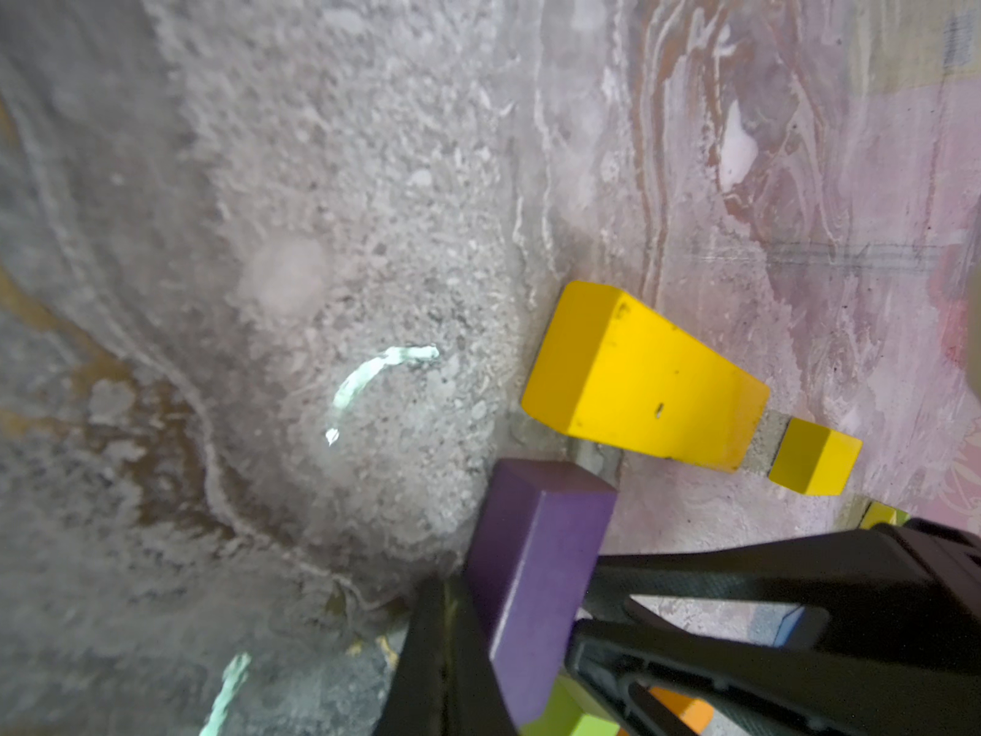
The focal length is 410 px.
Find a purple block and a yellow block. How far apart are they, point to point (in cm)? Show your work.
Purple block: pixel (548, 504), depth ≈ 8.7 cm
Yellow block: pixel (629, 387), depth ≈ 9.1 cm
Difference in the image plane ≈ 3.0 cm
Depth difference = 9.1 - 8.7 = 0.4 cm
Distance = √(difference in the image plane² + depth difference²) = √(3.0² + 0.4²) = 3.0 cm
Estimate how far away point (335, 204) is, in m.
0.064
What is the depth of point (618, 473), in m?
0.126
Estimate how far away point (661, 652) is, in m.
0.093
